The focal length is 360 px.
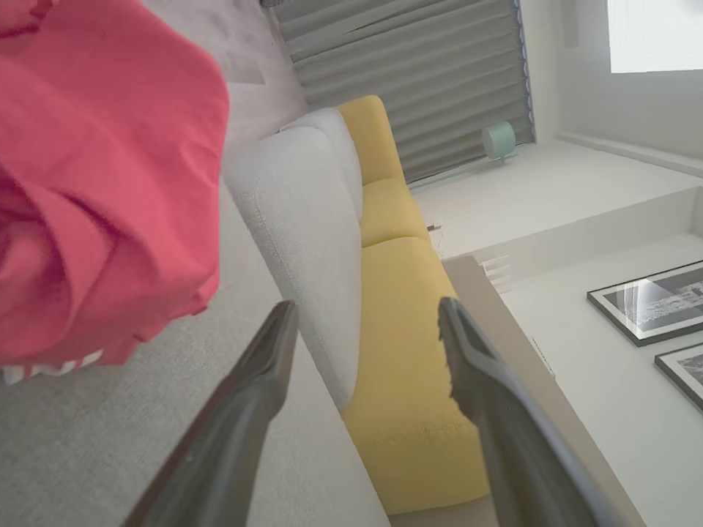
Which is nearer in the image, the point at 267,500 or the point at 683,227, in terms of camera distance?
the point at 267,500

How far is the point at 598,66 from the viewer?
9.087 ft

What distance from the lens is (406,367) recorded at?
92.2 centimetres

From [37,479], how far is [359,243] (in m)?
1.33

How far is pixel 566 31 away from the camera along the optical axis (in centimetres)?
307.6

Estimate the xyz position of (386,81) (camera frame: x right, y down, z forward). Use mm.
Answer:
(331, -1718, 3430)

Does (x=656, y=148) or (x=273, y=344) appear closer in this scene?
(x=273, y=344)

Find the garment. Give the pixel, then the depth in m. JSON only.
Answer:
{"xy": [58, 184], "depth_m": 0.097}

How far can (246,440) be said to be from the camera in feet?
0.22

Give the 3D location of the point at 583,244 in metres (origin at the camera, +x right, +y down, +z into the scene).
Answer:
(1.331, -0.108, 1.994)

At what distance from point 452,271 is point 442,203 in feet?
3.58

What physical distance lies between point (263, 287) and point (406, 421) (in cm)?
53.2

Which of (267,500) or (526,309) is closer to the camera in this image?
(267,500)

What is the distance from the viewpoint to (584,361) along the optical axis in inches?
56.51

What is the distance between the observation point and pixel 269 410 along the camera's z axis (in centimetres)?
7.8

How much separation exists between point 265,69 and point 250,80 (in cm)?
45.5

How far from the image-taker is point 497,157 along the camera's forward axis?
3.19m

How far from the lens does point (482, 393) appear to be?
0.07 m
